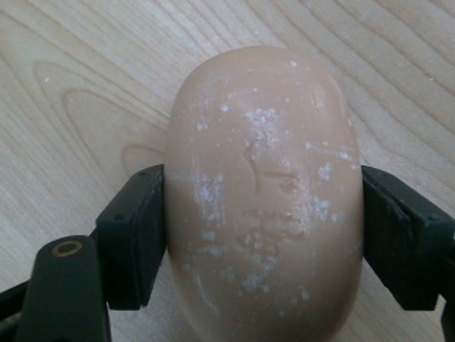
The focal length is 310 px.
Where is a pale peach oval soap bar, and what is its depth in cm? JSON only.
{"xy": [263, 174], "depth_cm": 6.9}
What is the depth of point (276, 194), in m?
0.069
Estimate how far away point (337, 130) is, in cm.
7.4
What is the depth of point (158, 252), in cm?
7.8
